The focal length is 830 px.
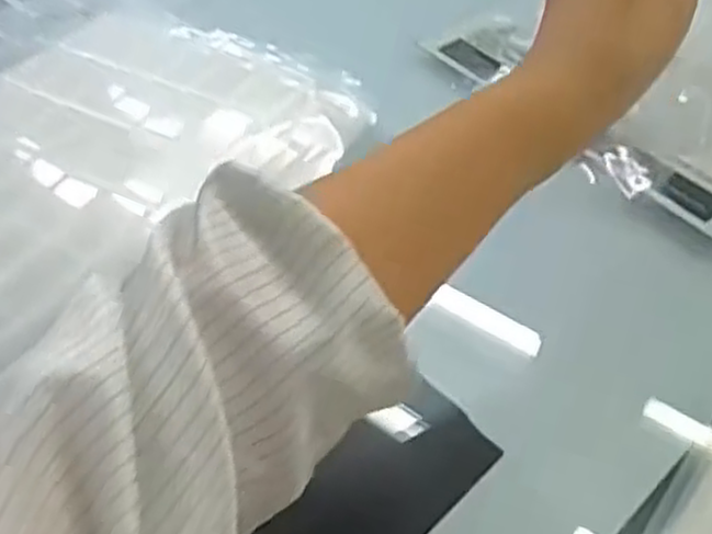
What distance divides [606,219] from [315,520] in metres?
0.22

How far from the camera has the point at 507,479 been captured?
40.6cm

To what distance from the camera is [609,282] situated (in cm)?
41.7

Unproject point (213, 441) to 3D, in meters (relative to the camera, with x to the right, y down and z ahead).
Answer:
(-0.039, 0.050, 0.238)

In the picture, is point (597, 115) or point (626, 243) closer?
point (597, 115)

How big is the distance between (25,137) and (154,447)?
328 mm

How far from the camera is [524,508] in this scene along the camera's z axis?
39.9 centimetres

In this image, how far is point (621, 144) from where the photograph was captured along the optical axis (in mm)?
454

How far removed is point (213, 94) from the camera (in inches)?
20.09

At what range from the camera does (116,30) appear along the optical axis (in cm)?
59.1

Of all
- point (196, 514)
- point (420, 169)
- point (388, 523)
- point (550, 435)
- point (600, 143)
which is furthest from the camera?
point (600, 143)

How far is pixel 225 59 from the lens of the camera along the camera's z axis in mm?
531

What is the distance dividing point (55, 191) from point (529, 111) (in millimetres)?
287

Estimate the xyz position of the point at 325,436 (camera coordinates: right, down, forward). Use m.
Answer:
(-0.009, 0.055, 0.269)

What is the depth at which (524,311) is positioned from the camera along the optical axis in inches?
16.82

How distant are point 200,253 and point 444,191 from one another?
85 millimetres

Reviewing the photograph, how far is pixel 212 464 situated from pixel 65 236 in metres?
0.25

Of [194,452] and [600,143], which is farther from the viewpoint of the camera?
[600,143]

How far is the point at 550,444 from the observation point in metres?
0.41

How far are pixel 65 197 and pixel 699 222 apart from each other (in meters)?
0.34

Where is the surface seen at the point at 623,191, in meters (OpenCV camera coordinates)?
(0.143, -0.040, 0.429)

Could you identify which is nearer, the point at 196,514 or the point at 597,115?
the point at 196,514

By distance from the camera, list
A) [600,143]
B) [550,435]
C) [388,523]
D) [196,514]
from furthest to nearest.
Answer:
[600,143] > [550,435] > [388,523] > [196,514]
